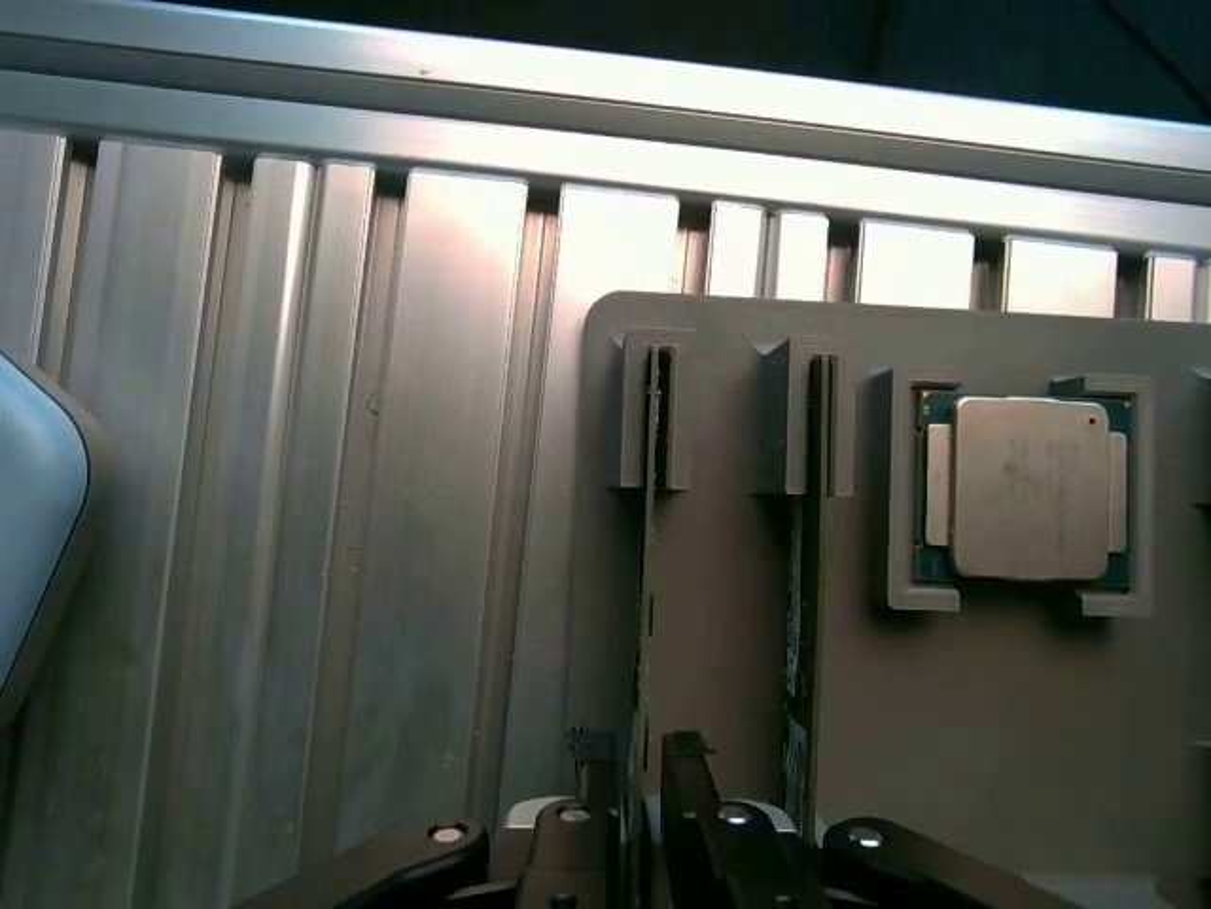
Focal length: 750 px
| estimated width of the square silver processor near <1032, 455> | 3.8 centimetres |
